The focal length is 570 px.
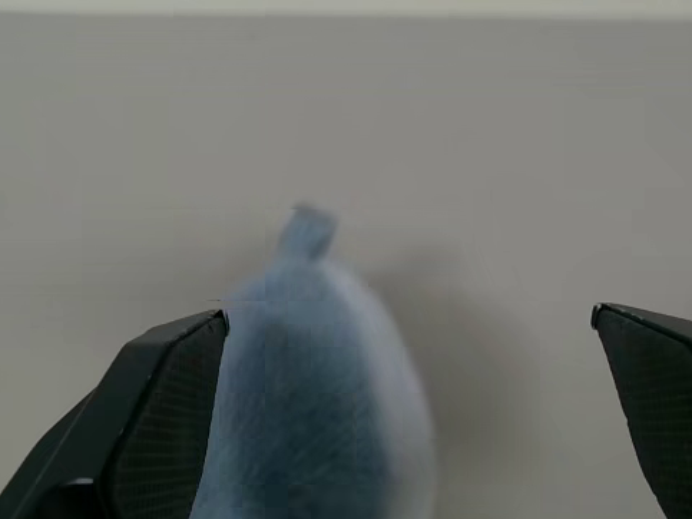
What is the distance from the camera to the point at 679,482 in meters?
0.078

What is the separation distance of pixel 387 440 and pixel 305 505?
0.019m

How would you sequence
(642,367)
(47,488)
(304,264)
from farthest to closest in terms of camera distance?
(304,264) > (642,367) > (47,488)

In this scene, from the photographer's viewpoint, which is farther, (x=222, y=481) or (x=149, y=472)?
(x=222, y=481)

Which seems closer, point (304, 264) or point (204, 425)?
point (204, 425)

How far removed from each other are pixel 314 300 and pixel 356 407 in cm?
2.4

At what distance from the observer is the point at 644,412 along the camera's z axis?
0.088 meters

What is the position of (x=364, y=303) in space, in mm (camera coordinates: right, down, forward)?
(4, 10, 123)

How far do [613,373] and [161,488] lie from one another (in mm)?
78

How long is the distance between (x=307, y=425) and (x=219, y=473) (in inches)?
0.74

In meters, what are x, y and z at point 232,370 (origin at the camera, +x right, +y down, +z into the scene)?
(-0.023, 0.022, 0.112)

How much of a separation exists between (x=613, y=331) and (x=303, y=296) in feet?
0.200

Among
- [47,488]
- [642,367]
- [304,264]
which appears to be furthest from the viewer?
[304,264]

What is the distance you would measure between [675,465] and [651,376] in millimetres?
13

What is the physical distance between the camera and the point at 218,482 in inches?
4.12

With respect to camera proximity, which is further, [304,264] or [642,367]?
[304,264]

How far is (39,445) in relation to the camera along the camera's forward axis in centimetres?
6.4

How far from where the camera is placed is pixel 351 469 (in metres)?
0.105

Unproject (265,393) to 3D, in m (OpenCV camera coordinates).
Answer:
(-0.016, 0.026, 0.110)

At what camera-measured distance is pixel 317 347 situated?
11.4 cm

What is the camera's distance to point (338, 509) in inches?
4.06

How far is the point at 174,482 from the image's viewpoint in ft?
0.251

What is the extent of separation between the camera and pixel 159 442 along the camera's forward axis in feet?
0.237
